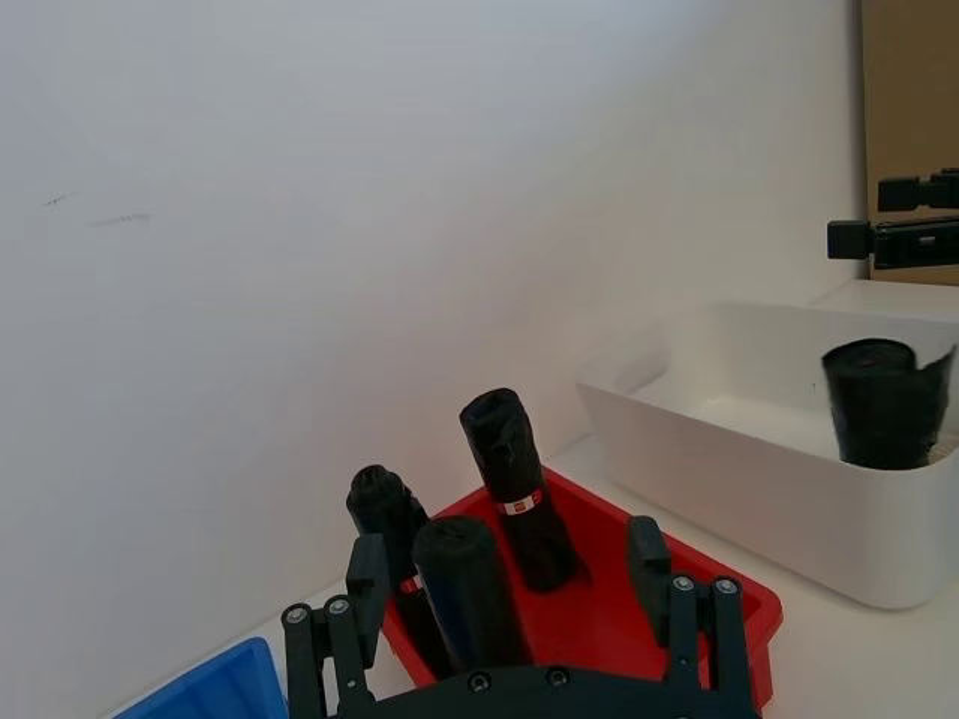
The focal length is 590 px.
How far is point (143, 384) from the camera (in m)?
0.432
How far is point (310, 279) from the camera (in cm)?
48.0
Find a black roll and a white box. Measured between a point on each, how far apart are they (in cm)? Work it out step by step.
Black roll: pixel (495, 420), depth ≈ 39.2 cm
White box: pixel (708, 408), depth ≈ 61.8 cm
Offset in the image plane ≈ 22.9 cm
Depth offset = 61.8 - 39.2 = 22.6 cm
Total distance = √(offset in the image plane² + depth offset²) = √(22.9² + 22.6²) = 32.2 cm
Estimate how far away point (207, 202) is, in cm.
43.5
